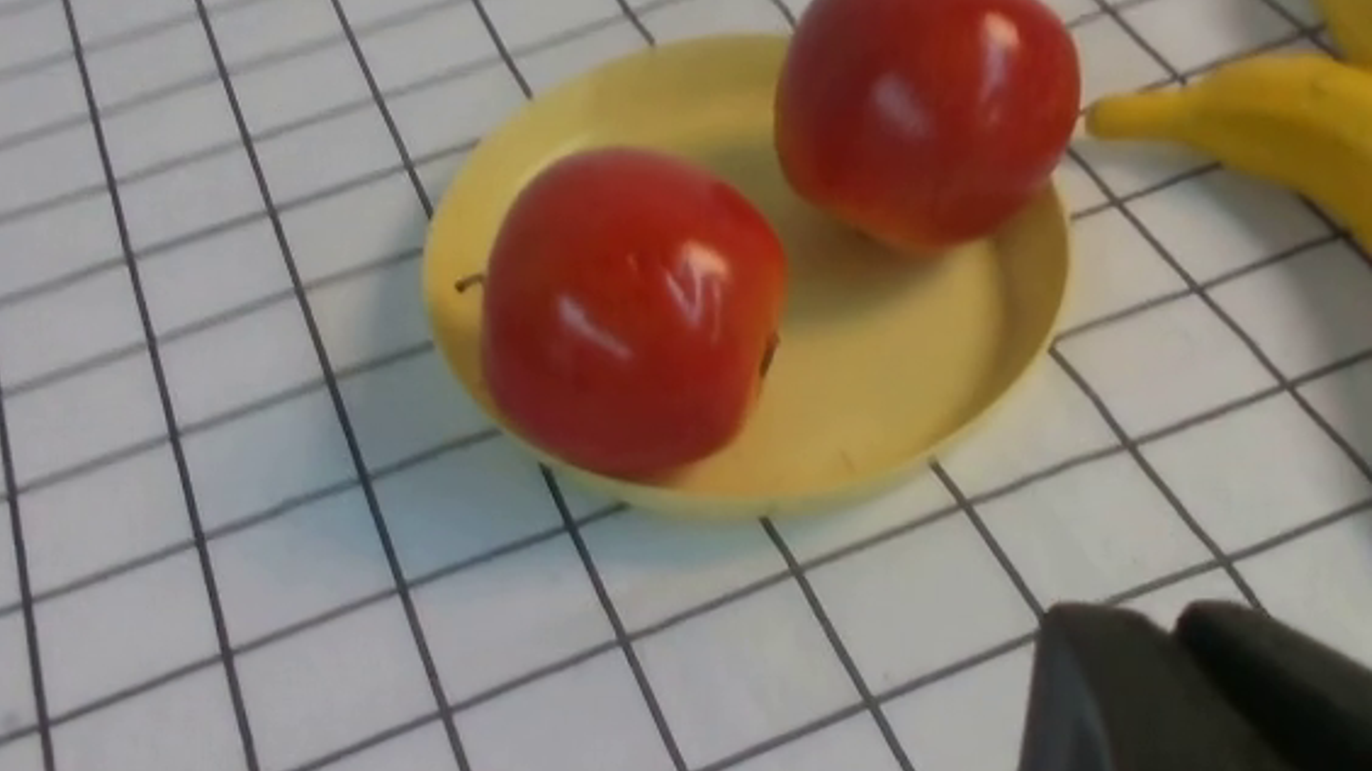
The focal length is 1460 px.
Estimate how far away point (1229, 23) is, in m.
0.47
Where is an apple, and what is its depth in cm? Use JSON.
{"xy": [925, 110], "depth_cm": 36.9}
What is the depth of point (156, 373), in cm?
44.9
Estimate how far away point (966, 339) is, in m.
0.41
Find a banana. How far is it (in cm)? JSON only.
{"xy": [1283, 117], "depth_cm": 41.2}
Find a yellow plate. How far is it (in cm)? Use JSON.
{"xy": [903, 349], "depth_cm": 41.1}
